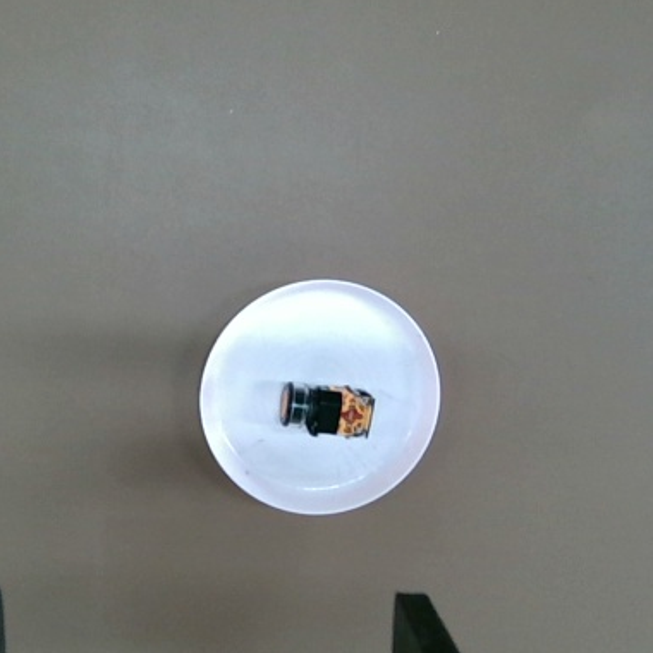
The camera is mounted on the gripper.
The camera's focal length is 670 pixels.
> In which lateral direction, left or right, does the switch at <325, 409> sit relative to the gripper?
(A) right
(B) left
(A)
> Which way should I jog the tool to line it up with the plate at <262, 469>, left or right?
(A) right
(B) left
(A)
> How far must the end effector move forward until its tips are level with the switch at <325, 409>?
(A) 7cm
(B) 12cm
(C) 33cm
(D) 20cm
(C)
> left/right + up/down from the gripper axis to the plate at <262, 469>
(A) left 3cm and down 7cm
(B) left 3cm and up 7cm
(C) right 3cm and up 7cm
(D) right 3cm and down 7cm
(D)
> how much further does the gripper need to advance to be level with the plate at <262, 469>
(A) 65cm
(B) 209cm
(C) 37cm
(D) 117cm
(C)
